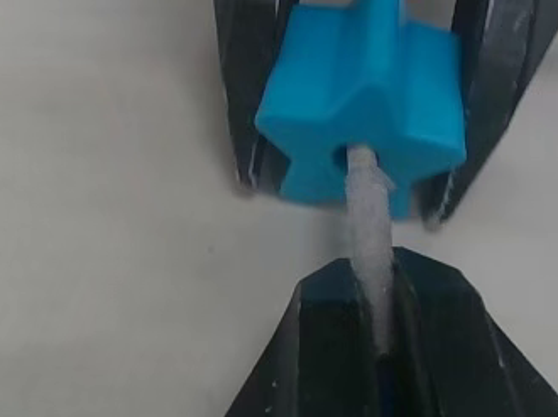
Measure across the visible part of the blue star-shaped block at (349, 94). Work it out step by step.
Physical size: about 3.1 cm
Endpoints: (264, 94), (460, 94)
Size in the image = 460 - 264 = 196 px
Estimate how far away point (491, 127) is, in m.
0.104
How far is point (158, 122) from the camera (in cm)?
12.1
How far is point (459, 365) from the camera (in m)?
0.068
